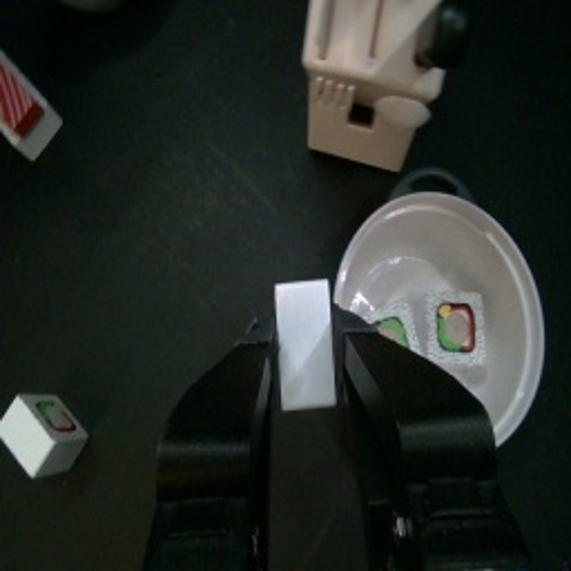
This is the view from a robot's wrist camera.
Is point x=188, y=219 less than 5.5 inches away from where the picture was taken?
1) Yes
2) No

2)

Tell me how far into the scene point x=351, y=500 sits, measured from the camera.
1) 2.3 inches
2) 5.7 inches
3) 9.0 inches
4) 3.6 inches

3)

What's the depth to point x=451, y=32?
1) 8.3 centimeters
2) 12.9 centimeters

2)

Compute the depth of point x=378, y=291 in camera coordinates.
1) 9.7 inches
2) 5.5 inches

1)

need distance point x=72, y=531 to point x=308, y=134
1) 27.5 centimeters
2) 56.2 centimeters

1)

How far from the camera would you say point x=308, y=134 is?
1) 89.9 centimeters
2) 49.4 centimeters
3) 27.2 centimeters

3)

